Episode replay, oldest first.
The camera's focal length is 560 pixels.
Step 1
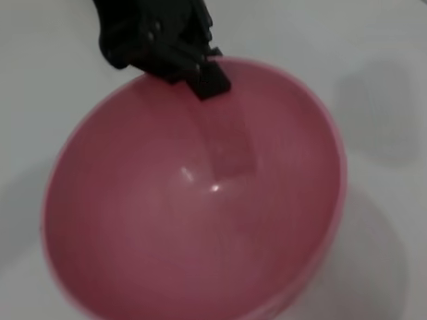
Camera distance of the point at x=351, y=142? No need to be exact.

46 cm from the camera.

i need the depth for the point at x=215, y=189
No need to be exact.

Its depth is about 40 cm.

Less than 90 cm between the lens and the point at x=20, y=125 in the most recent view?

yes

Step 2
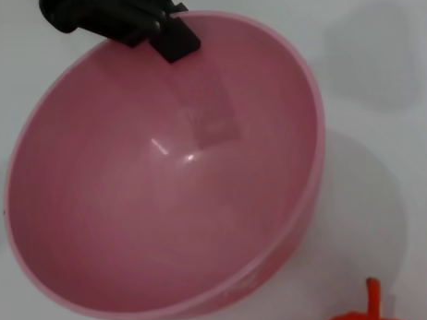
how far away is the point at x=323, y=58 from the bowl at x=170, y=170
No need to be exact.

They're about 15 cm apart.

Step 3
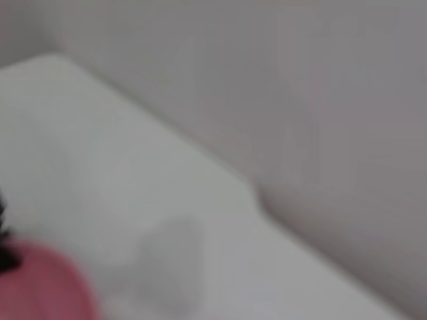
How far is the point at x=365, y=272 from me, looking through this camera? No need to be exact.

It's roughly 57 cm from the lens.

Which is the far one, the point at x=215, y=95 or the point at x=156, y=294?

The point at x=215, y=95 is more distant.

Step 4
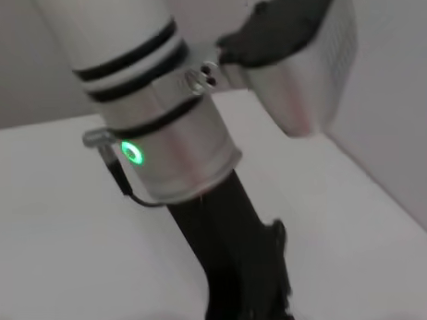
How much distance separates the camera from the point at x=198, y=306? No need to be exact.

I'd estimate 50 cm.

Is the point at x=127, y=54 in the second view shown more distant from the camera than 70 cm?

no

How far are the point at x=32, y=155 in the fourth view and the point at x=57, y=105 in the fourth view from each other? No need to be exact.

28 cm or so.

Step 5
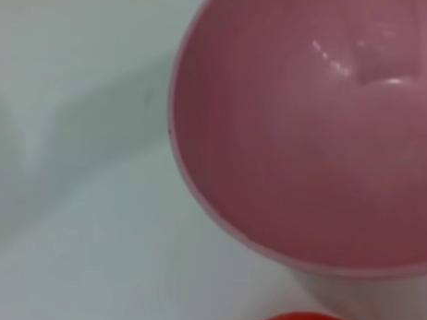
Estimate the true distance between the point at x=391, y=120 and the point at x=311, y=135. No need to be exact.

Best guess: 4 cm.

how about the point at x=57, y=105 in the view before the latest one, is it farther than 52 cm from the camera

yes

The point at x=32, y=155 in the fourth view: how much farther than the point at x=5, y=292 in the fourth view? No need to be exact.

Close to 17 cm.

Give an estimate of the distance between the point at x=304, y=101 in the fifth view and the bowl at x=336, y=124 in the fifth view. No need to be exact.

2 cm or so.

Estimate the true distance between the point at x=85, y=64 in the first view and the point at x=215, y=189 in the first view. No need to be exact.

Estimated: 22 cm.

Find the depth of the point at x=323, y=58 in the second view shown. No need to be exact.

43 cm from the camera.

